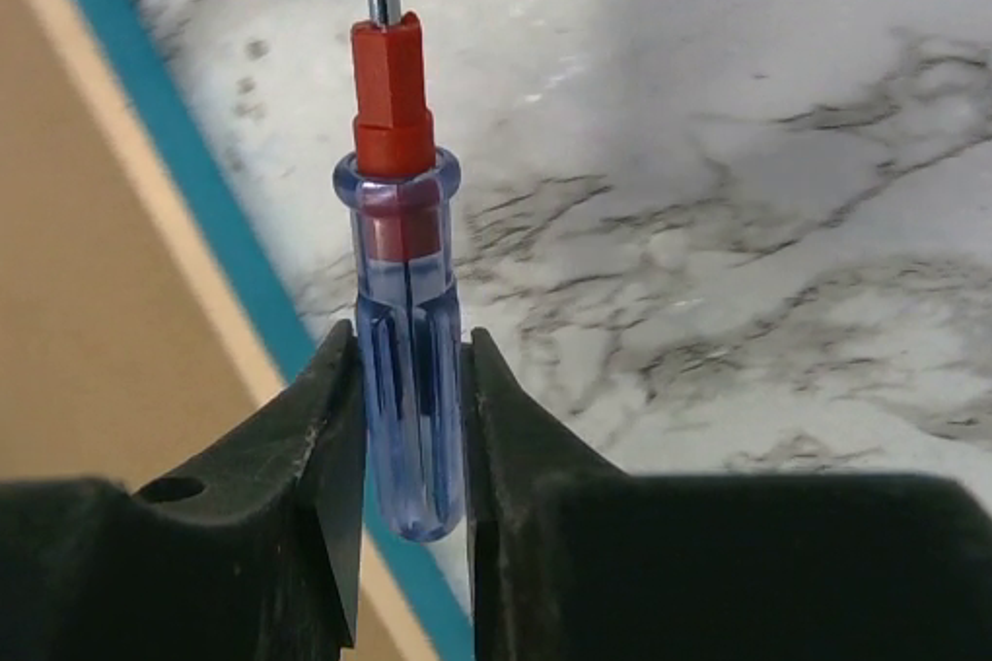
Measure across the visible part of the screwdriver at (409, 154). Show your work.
True size ≈ 1.7 cm
Endpoints: (346, 156), (451, 154)
Size in pixels = sqrt((451 - 346)^2 + (156 - 154)^2) = 105 px
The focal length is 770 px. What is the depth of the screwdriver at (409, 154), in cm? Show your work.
Depth = focal length * true size / size in pixels = 770 * 1.7 / 105 = 12.5 cm
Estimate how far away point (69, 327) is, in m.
0.275
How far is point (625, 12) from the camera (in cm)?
16.3
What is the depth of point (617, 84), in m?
0.170
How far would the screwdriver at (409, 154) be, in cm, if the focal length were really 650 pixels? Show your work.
Depth = focal length * true size / size in pixels = 650 * 1.7 / 105 = 10.5 cm
